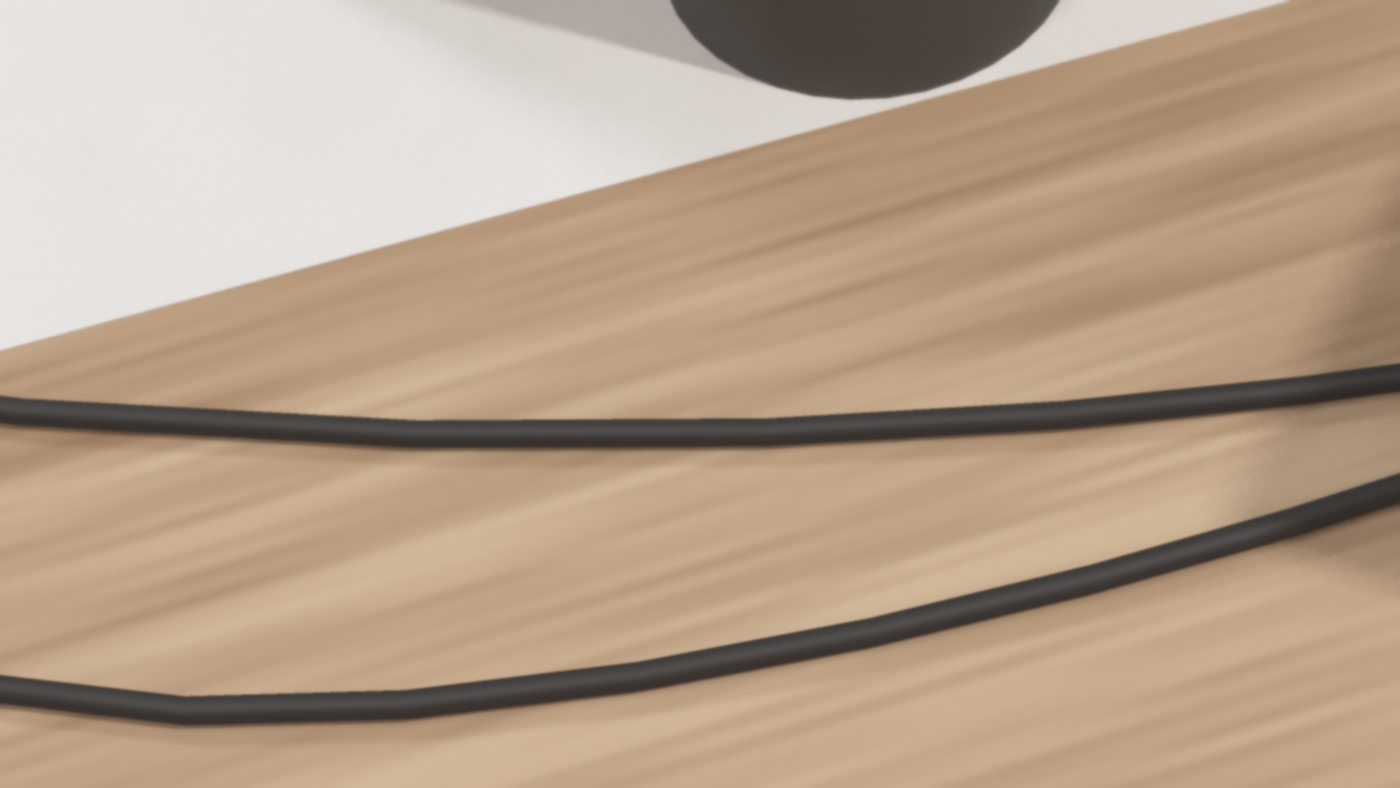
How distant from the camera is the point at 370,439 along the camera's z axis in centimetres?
41.7

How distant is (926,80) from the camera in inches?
17.51

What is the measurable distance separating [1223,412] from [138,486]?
5.51 inches

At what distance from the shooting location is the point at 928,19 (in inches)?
17.13

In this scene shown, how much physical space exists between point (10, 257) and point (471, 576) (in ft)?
0.284

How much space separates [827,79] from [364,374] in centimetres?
7.6

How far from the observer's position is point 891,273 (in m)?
0.429

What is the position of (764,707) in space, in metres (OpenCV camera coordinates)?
(0.008, 0.038, 0.392)

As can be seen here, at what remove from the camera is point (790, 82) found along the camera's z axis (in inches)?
17.61

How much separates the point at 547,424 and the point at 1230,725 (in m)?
0.095

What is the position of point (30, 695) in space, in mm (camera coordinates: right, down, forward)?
(-82, 37, 398)

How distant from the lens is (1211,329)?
16.49 inches

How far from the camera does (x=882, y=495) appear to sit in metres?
0.408

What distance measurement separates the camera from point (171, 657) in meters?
0.404

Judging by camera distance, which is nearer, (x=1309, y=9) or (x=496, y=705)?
(x=496, y=705)

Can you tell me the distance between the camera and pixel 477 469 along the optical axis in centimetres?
41.7

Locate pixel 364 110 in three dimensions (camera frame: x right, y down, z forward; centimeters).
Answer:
(-4.7, -4.0, 45.4)

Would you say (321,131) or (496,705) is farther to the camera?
(321,131)

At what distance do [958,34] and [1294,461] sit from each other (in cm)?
7.7

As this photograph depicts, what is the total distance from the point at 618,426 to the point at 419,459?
1.05 inches
